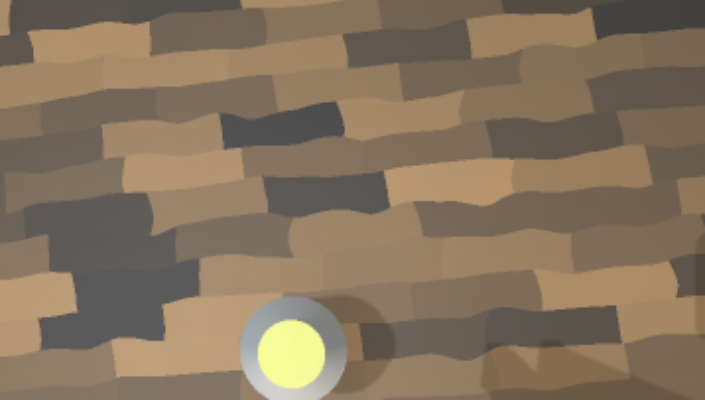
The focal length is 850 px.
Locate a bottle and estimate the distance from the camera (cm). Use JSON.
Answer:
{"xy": [294, 351], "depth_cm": 37.9}

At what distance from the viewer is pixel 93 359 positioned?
1.718ft

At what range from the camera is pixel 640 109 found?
0.565 metres

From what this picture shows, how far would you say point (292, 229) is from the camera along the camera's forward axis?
1.779 feet

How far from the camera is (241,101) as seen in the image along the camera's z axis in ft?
1.811

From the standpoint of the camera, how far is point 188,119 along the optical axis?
1.799ft
